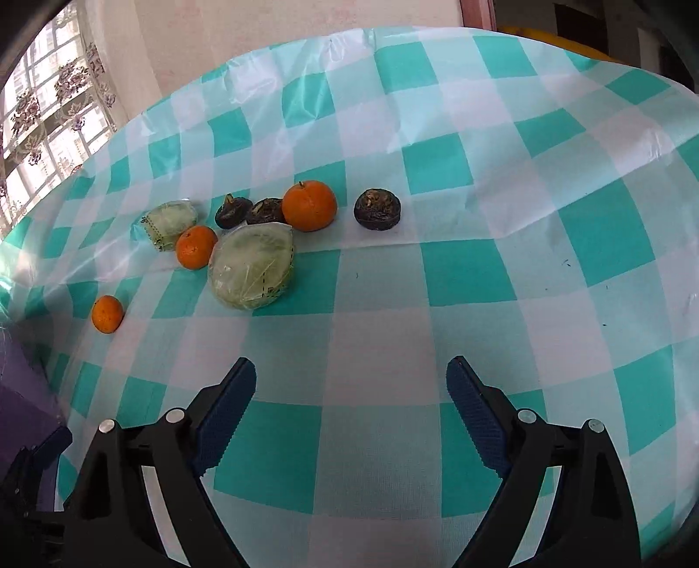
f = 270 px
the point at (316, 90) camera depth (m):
0.229
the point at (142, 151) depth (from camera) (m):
0.269
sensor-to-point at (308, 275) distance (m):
0.184
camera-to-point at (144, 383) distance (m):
0.148
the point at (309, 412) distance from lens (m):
0.124
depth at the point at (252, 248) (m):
0.159
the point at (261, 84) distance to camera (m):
0.229
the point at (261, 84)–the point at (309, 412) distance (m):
0.324
